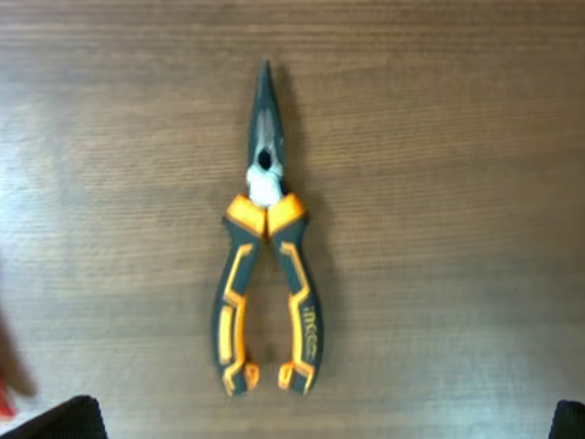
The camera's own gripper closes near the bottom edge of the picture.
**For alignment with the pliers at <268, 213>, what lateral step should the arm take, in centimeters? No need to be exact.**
3 centimeters to the left

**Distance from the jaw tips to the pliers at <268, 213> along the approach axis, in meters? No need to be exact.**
roughly 0.14 meters

